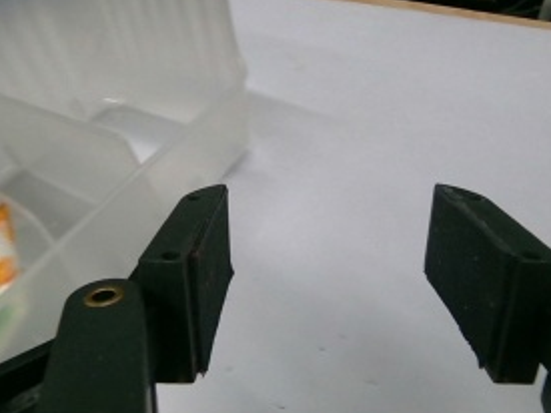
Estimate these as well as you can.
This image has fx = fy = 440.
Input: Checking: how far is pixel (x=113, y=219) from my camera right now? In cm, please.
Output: 18.3
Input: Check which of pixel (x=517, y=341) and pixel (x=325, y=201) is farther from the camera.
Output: pixel (x=325, y=201)
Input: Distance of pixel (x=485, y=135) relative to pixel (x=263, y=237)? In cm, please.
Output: 14.6
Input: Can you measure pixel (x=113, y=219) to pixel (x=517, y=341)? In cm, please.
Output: 15.6
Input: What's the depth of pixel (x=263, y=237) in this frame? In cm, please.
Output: 21.8
